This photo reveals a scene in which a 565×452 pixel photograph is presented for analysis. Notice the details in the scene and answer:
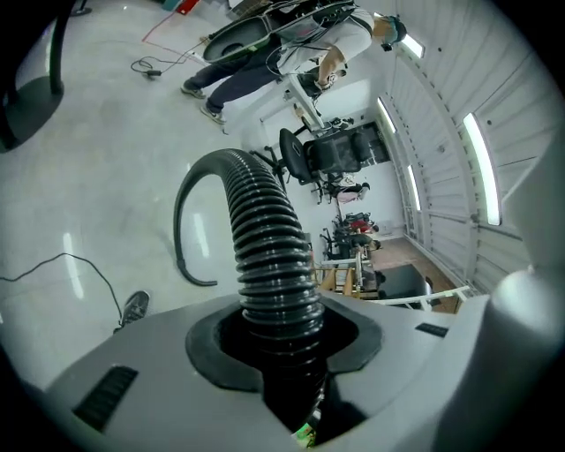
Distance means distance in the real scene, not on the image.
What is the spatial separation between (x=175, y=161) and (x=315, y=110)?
1.315 meters

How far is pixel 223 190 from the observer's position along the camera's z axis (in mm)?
1016

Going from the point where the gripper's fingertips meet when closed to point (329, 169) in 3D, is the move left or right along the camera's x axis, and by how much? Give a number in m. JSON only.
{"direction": "right", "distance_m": 0.497}

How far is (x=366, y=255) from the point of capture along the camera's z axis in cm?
331.0

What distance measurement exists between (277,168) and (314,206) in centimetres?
160.1

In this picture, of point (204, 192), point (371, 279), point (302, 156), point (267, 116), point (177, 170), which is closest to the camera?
point (177, 170)

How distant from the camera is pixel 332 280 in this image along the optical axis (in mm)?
1575

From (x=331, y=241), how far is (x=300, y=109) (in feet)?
13.099

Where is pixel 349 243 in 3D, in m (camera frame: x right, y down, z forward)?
(1.292, 0.356, 2.501)

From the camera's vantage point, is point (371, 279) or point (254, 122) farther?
point (371, 279)

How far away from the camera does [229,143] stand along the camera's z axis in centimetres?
112.2

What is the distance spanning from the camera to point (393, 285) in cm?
157.3

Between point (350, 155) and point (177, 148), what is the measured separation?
161.4 cm

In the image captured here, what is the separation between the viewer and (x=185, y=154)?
2.493 feet

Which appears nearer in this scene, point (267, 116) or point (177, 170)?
point (177, 170)

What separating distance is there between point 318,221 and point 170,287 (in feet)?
8.943

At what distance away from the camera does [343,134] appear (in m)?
1.297

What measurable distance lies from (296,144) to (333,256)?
7.799ft

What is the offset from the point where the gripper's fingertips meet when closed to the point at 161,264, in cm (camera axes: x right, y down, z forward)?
(-68.0, 16.2, 46.0)

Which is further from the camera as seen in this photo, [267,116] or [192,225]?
[267,116]

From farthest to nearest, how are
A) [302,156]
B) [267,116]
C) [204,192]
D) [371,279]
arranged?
[371,279] → [267,116] → [302,156] → [204,192]

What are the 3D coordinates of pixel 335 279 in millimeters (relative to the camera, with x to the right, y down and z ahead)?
(682, 728, 1666)

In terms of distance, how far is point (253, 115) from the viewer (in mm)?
1517

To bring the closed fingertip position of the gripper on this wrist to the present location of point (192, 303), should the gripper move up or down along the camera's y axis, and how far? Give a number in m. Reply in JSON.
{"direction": "down", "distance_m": 0.425}

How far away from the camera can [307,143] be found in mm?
1444

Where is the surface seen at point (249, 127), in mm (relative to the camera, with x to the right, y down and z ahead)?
(-426, -1201, 1400)

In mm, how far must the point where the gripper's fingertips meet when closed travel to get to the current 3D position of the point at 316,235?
2623
